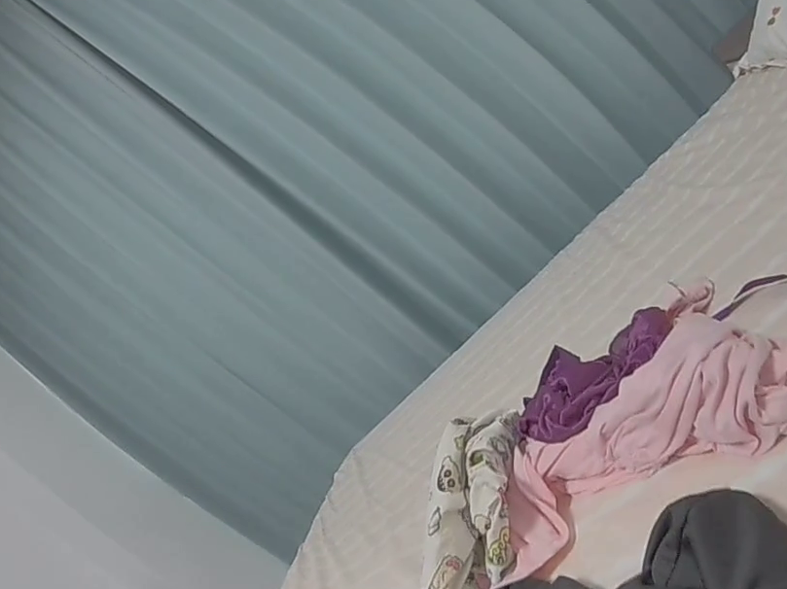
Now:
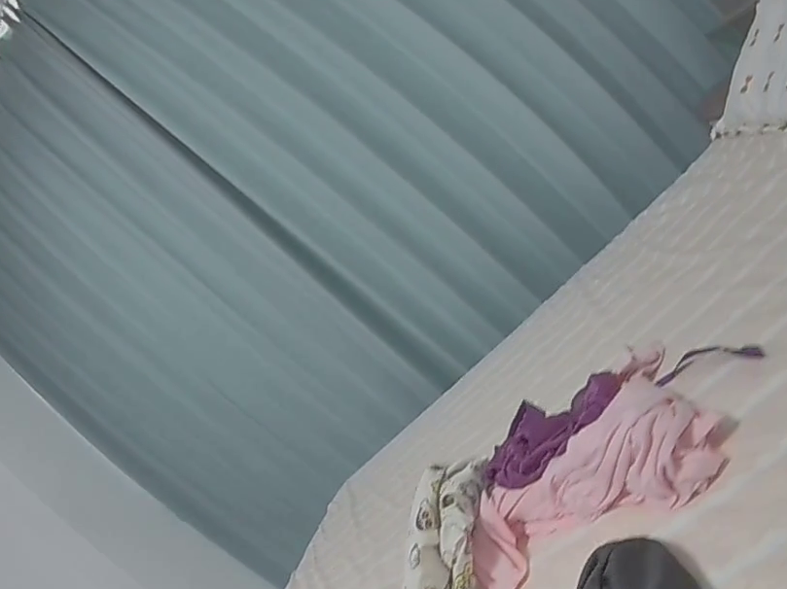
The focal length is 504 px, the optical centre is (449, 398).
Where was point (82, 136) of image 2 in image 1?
[66, 103]
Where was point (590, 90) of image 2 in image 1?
[603, 32]
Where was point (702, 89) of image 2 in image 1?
[719, 31]
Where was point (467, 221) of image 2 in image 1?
[474, 172]
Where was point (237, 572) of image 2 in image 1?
[247, 550]
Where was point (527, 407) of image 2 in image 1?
[560, 353]
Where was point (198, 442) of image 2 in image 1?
[200, 417]
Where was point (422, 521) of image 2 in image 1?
[444, 482]
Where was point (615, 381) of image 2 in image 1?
[666, 317]
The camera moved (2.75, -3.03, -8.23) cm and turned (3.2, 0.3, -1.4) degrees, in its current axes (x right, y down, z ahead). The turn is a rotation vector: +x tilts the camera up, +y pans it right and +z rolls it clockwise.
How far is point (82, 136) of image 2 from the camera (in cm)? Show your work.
Same point in image 1: (66, 103)
Lens distortion: too large to triangulate
Estimated depth ~ 162.0 cm
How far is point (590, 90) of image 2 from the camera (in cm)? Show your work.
Same point in image 1: (603, 32)
Lens distortion: too large to triangulate
Estimated depth ~ 134.6 cm
